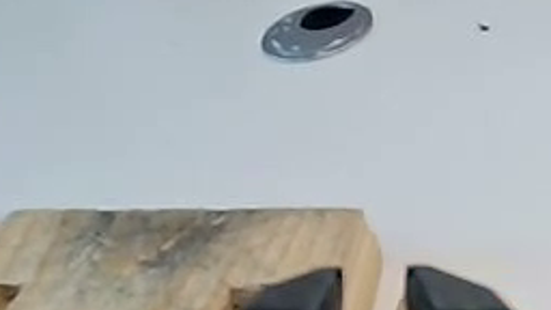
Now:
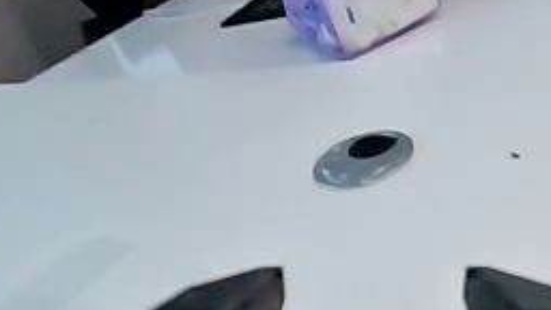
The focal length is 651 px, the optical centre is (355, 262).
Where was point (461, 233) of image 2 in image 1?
[425, 109]
